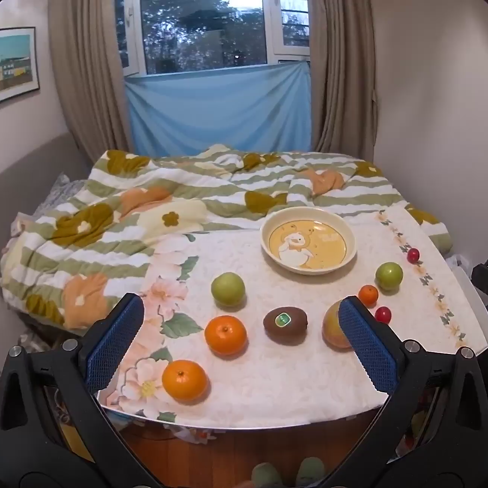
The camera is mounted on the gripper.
- If you swept your gaze across the photo from one side edge to the other, which edge, right or left, should you start from to reach the large yellowish fruit @ [334, 336] as late as possible?
= left
- To line the large yellowish fruit @ [334, 336] up vertically with the green fruit @ [228, 288] in the picture, must the large yellowish fruit @ [334, 336] slide to the right?
= no
- If you stood behind the camera looking the way it points, which hand would be on the side of the red cherry tomato @ [382, 314]: left or right?
= right
- Splitting the image with a vertical line between the green fruit @ [228, 288] and the red cherry tomato @ [382, 314], is the red cherry tomato @ [382, 314] in the right or left part?
= right
